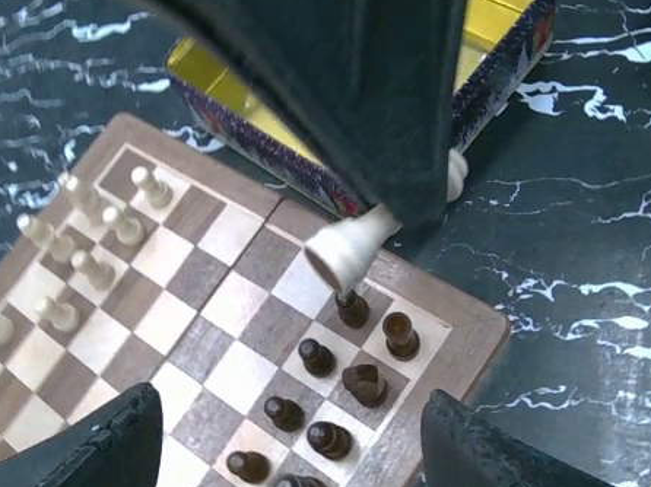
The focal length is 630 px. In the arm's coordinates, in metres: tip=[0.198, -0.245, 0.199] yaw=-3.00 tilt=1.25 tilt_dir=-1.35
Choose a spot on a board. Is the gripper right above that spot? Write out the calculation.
Board: pixel (209, 308)
Where the gripper would land: (376, 480)
Error right in the image ≈ -0.087 m
Error up in the image ≈ 0.096 m
Image right, in the arm's axes = (cos(yaw), sin(yaw)) = (cos(-3.00), sin(-3.00)) = (-0.990, -0.141)
Image up, in the arm's axes = (-sin(yaw), cos(yaw)) = (0.141, -0.990)
Move = error right × image right + error up × image up = -0.087 × (-0.990, -0.141) + 0.096 × (0.141, -0.990) = (0.100, -0.083) m
Goal = tip + move = (0.198, -0.245) + (0.100, -0.083) = (0.298, -0.328) m
Distance to move = √(0.100² + (-0.083)²) = 0.130 m
Lined up (within 0.02 m)? 0.130 ≥ 0.02, so no
